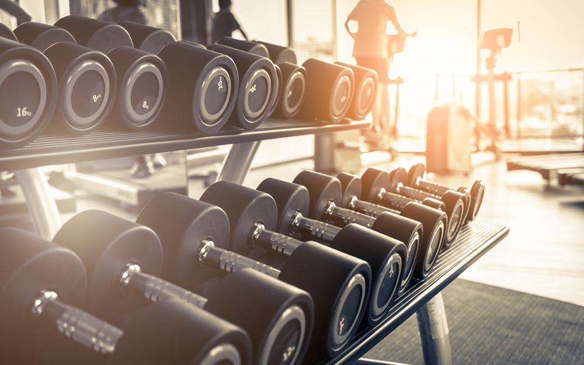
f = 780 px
1. distance from camera to the rubber coated weight located at x=347, y=244? (in cm) Round it.
about 117 cm
2. Estimate the distance between the camera and the black dumbbell located at x=299, y=264. (in cm) Round it.
about 109 cm
3. Which is closer to the camera if you compare point x=69, y=113 and point x=380, y=272?
point x=69, y=113
4. Which of the two, the knurled grip located at x=84, y=327 or point x=325, y=100, is further from the camera?
point x=325, y=100
